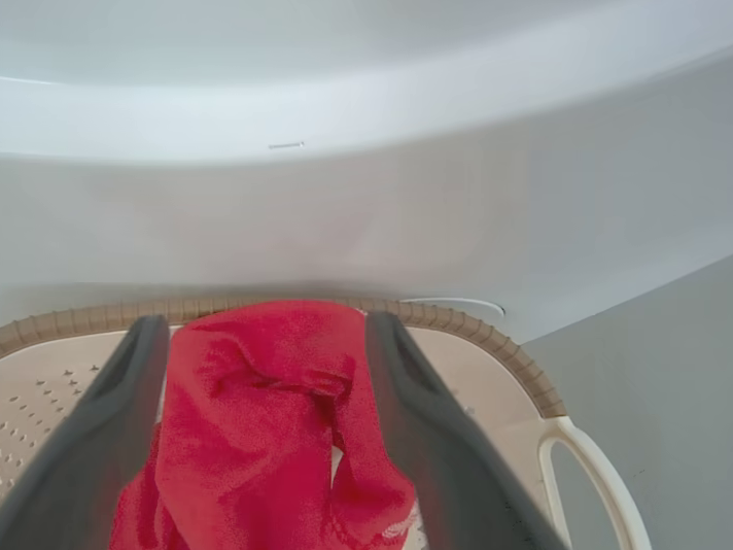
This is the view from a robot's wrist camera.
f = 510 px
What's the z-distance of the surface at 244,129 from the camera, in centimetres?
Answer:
14 centimetres
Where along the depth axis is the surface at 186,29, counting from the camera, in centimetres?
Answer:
12 centimetres
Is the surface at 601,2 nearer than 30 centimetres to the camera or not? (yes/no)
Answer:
yes
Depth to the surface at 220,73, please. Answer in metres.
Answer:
0.13 metres
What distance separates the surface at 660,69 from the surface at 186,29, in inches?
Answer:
5 inches
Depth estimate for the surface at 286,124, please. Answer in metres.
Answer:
0.14 metres
